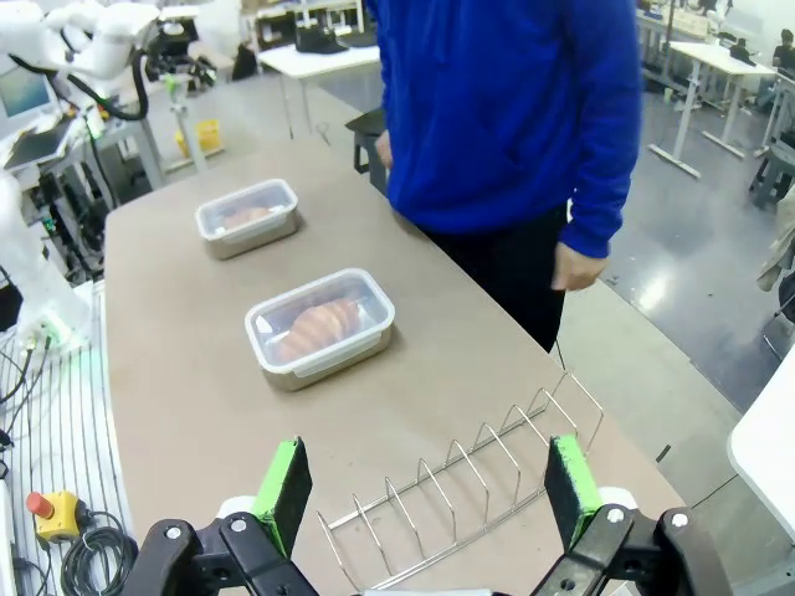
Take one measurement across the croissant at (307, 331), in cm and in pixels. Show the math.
True span ~ 12.7 cm
Opposite edges: (279, 344), (357, 310)
Span in pixels = sqrt((357 - 279)**2 + (344 - 310)**2) = 85 px
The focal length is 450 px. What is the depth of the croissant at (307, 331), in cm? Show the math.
Depth = focal length * true span / span in pixels = 450 * 12.7 / 85 = 67.2 cm
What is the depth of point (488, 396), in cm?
56.1
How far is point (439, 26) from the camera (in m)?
0.50
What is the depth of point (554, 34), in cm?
46.3
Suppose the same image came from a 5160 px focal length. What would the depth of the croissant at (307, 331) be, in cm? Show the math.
Depth = focal length * true span / span in pixels = 5160 * 12.7 / 85 = 771.0 cm
